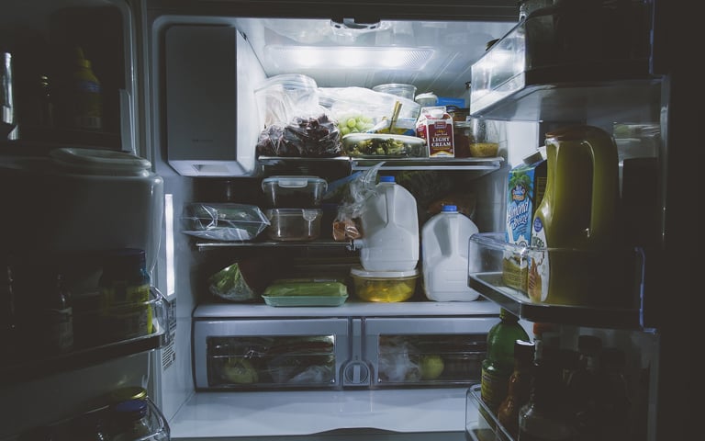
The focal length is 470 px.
> Does the camera see the green bottle at (499,358) at a greater distance than the tall beverage container at (447,255)?
A: Yes B: No
B: No
> What's the depth of the plastic produce bag at (365,109) in this frame?
A: 55.7 in B: 35.3 in
A: 55.7 in
> Give me the depth of the almond milk carton at (522,215).
A: 132.9 in B: 30.5 in C: 63.7 in D: 14.6 in
B: 30.5 in
